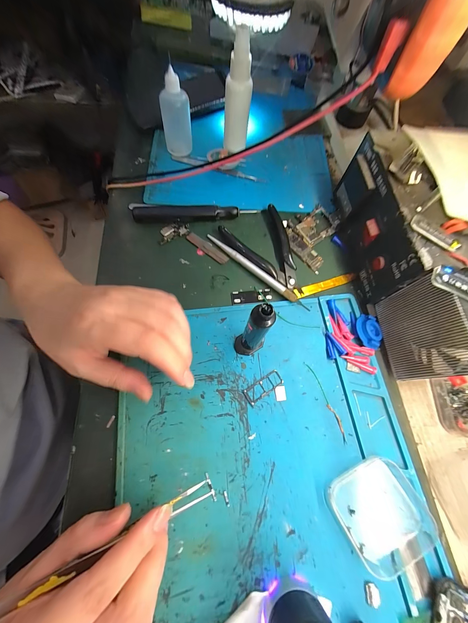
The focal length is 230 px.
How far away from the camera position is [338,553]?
18.0 centimetres

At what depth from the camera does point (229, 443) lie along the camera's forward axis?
204 mm

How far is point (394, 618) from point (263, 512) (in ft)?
0.361

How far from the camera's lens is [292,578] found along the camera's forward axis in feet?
0.565

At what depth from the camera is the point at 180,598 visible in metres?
0.165

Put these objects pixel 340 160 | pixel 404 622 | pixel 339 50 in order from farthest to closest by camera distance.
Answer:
pixel 340 160, pixel 339 50, pixel 404 622

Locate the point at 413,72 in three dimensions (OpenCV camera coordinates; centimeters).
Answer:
(12.4, -16.5, 16.1)

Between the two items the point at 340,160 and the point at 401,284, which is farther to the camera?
the point at 340,160

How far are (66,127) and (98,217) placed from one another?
1.493ft

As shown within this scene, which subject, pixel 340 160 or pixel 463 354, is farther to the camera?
pixel 340 160

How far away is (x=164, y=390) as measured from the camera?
215 mm

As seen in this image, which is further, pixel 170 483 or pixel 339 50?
pixel 339 50

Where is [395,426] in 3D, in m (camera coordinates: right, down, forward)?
(0.148, 0.105, 0.213)

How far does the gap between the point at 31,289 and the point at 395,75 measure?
12.77 inches

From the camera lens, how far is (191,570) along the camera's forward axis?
0.171 metres

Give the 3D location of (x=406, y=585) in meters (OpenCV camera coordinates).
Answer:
(0.129, 0.205, 0.174)

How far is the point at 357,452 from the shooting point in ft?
0.677

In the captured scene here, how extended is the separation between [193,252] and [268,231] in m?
0.098

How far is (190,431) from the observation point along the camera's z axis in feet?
0.672

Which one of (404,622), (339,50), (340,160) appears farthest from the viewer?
(340,160)

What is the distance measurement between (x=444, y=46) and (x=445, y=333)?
0.631ft

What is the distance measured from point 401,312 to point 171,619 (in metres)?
0.298

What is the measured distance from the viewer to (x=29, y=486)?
0.878ft
